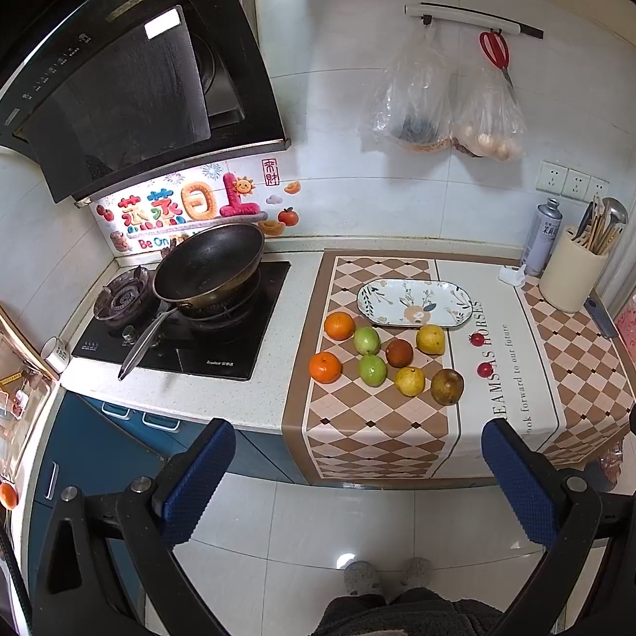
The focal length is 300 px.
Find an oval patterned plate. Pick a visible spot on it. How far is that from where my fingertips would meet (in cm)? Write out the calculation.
Where the fingertips would meet: at (356, 410), depth ≈ 13.1 cm
Oval patterned plate: at (386, 301), depth ≈ 72.6 cm
Ahead = object depth − fingertip depth = 72.6 − 13.1 = 59.5 cm
Right of the fingertips ≈ 7.0 cm
Down from the fingertips ≈ -10.9 cm
Distance = √(ahead² + right² + down²) = √(59.5² + 7.0² + (-10.9)²) = 60.9 cm
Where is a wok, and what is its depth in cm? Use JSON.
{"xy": [215, 261], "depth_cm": 75.1}
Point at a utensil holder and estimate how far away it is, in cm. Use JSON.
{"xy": [568, 279], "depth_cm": 63.4}
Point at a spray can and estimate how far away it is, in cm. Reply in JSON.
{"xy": [546, 221], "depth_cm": 66.0}
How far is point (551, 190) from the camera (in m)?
0.65
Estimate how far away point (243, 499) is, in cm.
110.4
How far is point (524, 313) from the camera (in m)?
0.70
